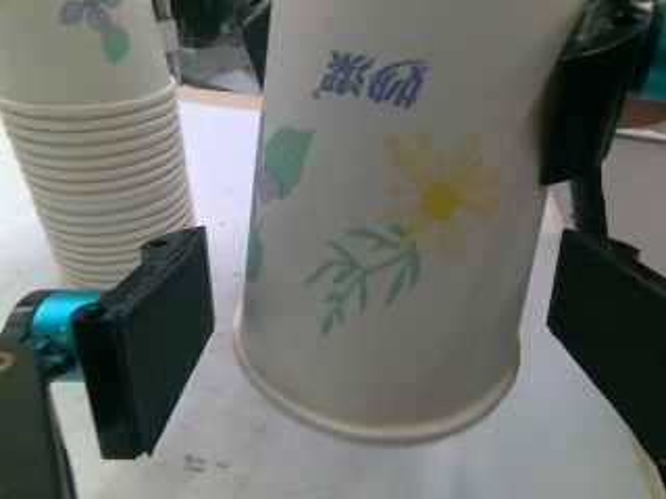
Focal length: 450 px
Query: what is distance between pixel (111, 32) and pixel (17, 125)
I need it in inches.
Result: They're about 2.2 in apart.
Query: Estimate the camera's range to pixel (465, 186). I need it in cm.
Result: Depth: 8.3 cm.
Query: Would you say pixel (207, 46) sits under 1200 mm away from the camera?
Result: no
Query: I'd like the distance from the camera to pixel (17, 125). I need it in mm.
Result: It's about 181 mm away.
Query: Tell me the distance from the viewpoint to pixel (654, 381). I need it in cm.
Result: Estimated at 7.1 cm.
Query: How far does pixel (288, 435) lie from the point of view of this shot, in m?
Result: The depth is 0.173 m.
